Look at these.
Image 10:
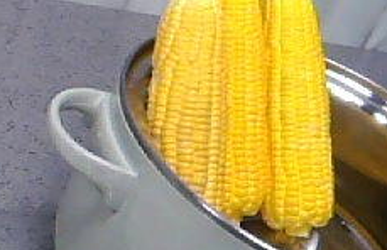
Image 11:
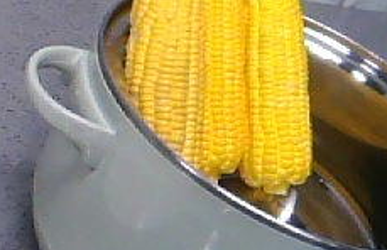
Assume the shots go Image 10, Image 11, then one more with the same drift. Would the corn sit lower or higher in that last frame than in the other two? higher
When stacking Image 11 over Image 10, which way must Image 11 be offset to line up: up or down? down
